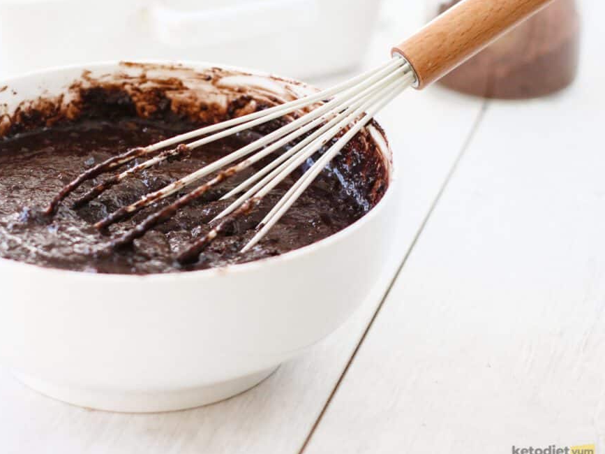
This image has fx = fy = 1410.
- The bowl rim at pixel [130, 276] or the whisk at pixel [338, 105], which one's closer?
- The bowl rim
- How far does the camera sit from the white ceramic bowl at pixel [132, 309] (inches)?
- 20.7 inches
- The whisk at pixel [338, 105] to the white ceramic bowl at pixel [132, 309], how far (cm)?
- 14.1 centimetres
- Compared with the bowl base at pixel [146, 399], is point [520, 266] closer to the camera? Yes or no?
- No
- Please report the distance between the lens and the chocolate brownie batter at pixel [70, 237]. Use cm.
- 58.7 centimetres
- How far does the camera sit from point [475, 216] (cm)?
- 75.3 centimetres
